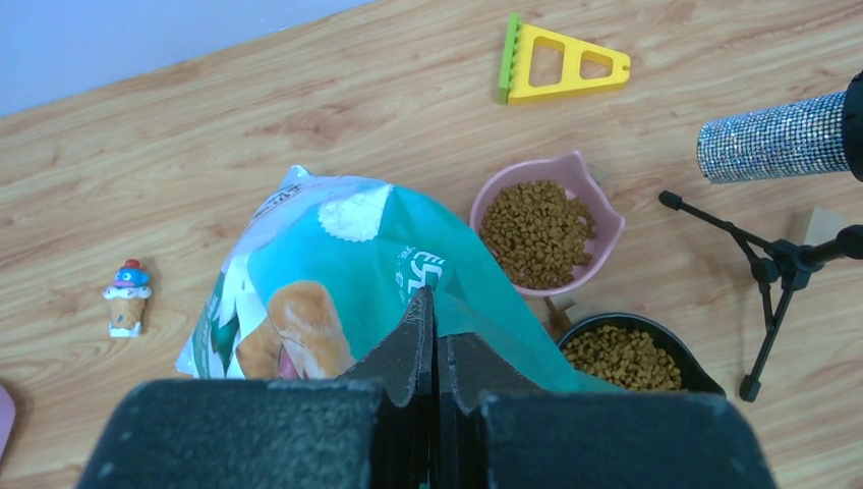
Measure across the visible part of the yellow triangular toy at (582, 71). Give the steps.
True span ~ 13.2 cm
Endpoints: (503, 57), (626, 79)
Span in pixels = sqrt((626 - 503)**2 + (79 - 57)**2) = 125 px
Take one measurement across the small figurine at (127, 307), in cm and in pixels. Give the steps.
True span ~ 7.7 cm
Endpoints: (127, 261), (127, 336)
Span in pixels = 336 - 261 = 75 px
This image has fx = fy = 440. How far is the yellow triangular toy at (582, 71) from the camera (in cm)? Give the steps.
Distance from the camera = focal length * true span / span in pixels = 440 * 13.2 / 125 = 46.5 cm
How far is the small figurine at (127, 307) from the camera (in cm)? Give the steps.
Distance from the camera = focal length * true span / span in pixels = 440 * 7.7 / 75 = 45.2 cm
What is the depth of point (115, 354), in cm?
45.9
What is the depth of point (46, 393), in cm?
45.6
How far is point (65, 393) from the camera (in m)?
0.454
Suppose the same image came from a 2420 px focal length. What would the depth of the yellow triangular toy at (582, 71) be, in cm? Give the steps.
Distance from the camera = focal length * true span / span in pixels = 2420 * 13.2 / 125 = 255.6 cm
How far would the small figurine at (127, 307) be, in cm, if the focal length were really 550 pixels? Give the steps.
Distance from the camera = focal length * true span / span in pixels = 550 * 7.7 / 75 = 56.5 cm
